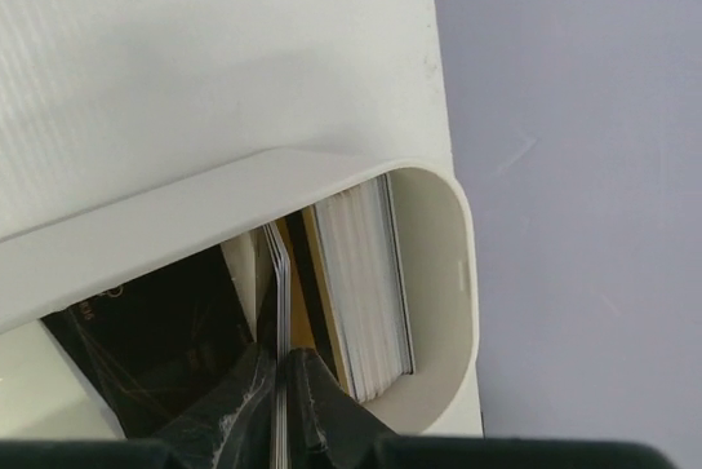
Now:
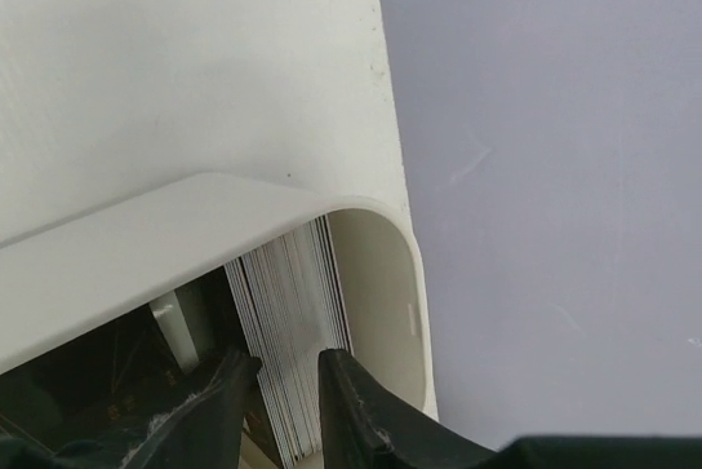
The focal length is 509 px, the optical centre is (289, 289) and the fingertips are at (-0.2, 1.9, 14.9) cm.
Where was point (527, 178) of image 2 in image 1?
[571, 169]
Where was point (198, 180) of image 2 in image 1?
[273, 154]
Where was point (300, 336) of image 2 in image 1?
[362, 285]
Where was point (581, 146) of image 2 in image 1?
[624, 138]
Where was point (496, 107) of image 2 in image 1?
[542, 101]
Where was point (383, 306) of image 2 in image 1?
[436, 263]
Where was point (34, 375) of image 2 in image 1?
[130, 317]
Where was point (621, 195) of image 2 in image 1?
[664, 185]
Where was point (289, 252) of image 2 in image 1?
[355, 208]
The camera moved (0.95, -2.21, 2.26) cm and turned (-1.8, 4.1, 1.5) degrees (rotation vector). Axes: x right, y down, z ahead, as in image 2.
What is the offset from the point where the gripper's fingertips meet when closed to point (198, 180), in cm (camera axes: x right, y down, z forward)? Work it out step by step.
Match in image 1: (273, 154)
Lens distortion: small
Corrected for the turn = (273, 154) rotated by (1.8, -4.1, -1.5) degrees = (232, 137)
Shift in y = 137 - 180 = -43 px
Pixels from centre = 137 - 289 = -152 px
Depth = (focal length * move down - pixels from centre * move ahead) / shift = (509 * (-2.21) - (-152) * 2.26) / (-43) = (-1124.89 - (-343.52)) / (-43) = -781.37 / (-43) = 18.2 cm
Right of the camera = (x - centre x) * depth / focal length = (198 - 289) * 18.2 / 509 = -3.3 cm
Down from the camera = (y - centre y) * depth / focal length = (180 - 289) * 18.2 / 509 = -3.9 cm
Offset = (right, down, depth) - fingertips = (-3.3, -3.9, 18.2) - (-0.2, 1.9, 14.9) = (-3.1, -5.8, 3.3) cm
Is that point where the fingertips would close? no
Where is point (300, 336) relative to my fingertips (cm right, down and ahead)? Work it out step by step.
Match in image 1: (362, 285)
Lens distortion: small
Corrected for the turn = (362, 285) rotated by (1.8, -4.1, -1.5) degrees = (325, 268)
Shift in y = 268 - 336 = -68 px
Pixels from centre = 268 - 289 = -21 px
Depth = (focal length * move down - pixels from centre * move ahead) / shift = (509 * (-2.21) - (-21) * 2.26) / (-68) = (-1124.89 - (-47.46)) / (-68) = -1077.43 / (-68) = 15.8 cm
Right of the camera = (x - centre x) * depth / focal length = (300 - 289) * 15.8 / 509 = 0.3 cm
Down from the camera = (y - centre y) * depth / focal length = (336 - 289) * 15.8 / 509 = 1.5 cm
Offset = (right, down, depth) - fingertips = (0.3, 1.5, 15.8) - (-0.2, 1.9, 14.9) = (0.5, -0.4, 0.9) cm
Is that point where the fingertips would close? maybe
